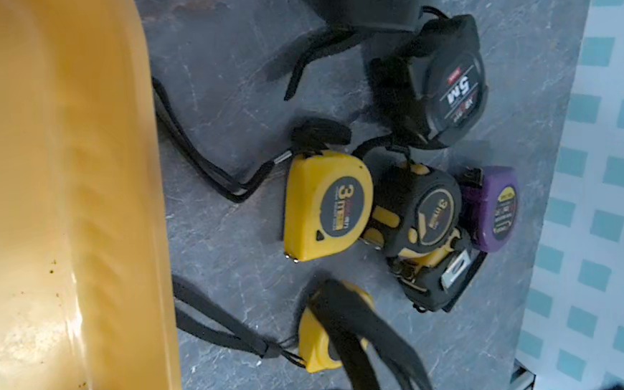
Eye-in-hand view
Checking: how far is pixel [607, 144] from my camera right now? 57.9 centimeters
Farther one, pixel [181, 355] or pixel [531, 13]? Pixel [531, 13]
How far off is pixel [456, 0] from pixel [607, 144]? 29.9 centimeters
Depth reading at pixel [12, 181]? 17.5 centimeters
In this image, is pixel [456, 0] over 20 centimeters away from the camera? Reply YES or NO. YES
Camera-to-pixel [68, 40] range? 16.6 centimeters
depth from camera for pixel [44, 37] 17.1 centimeters
